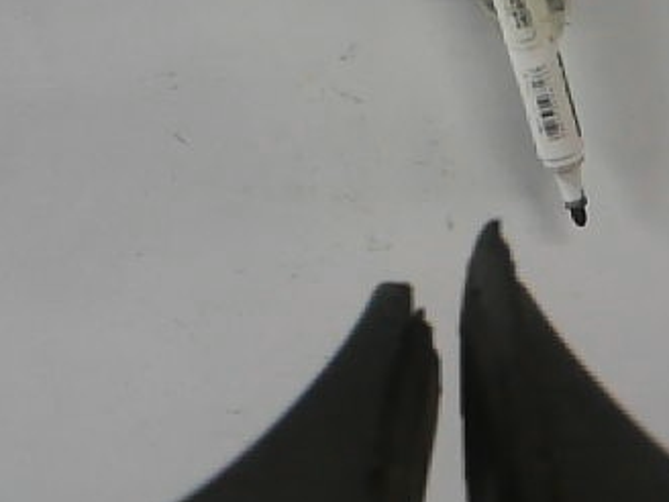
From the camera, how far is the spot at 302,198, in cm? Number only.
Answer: 33.5
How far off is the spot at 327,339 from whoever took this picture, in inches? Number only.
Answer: 13.9
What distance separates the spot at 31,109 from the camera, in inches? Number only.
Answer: 13.1
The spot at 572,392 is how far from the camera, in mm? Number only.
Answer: 94
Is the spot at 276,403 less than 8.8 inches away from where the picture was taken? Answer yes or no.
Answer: no
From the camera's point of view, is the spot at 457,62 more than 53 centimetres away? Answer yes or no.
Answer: no
